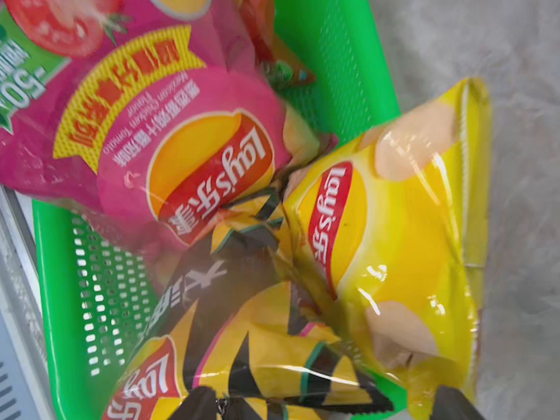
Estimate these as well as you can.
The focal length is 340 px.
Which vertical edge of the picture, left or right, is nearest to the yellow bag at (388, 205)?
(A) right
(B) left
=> (A)
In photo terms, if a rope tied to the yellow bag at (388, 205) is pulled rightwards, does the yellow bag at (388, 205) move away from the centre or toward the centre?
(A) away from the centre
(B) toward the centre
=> (A)
